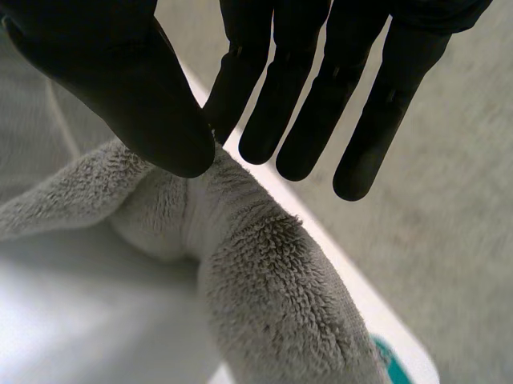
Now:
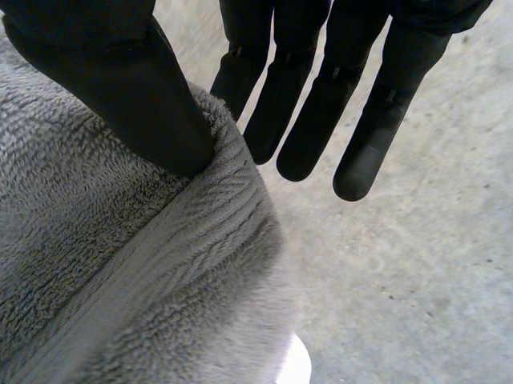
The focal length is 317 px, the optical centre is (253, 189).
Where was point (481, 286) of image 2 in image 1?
out of view
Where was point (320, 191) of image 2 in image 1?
[454, 192]
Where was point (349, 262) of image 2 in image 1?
[489, 270]
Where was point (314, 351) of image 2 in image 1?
[441, 365]
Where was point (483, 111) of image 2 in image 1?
out of view
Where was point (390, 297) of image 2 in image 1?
out of view
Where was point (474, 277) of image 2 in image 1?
out of view
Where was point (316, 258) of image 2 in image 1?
[446, 264]
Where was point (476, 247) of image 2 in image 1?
out of view
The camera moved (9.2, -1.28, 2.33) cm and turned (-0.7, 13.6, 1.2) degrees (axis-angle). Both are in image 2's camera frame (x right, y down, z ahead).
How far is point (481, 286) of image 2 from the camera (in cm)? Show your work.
Same point in image 1: out of view, so can't triangulate
Depth ≈ 54.7 cm
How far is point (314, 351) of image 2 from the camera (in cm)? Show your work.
Same point in image 1: (441, 365)
Lens distortion: small
With the camera's turn undone = (441, 365) rotated by (0.7, -13.6, -1.2) degrees = (353, 340)
Disparity in x = 353 - 314 = 39 px
Pixels from centre = 353 - 253 = 100 px
Depth = (focal length * move right - pixels from centre * move ahead) / disparity = (317 * 9.2 - 100 * 2.33) / 39 = (2916.4 - 233) / 39 = 2683.4 / 39 = 68.8 cm
